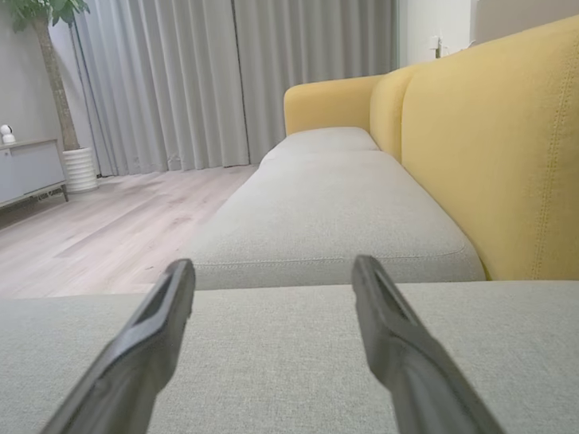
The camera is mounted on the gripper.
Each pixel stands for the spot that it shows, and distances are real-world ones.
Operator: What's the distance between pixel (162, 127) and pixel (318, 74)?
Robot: approx 164 centimeters
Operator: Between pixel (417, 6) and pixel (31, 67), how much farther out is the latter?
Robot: Depth difference is 58 centimeters.
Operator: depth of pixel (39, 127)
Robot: Roughly 333 centimeters from the viewpoint.
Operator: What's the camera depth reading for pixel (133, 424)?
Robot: The camera is 7 centimeters from pixel (133, 424).
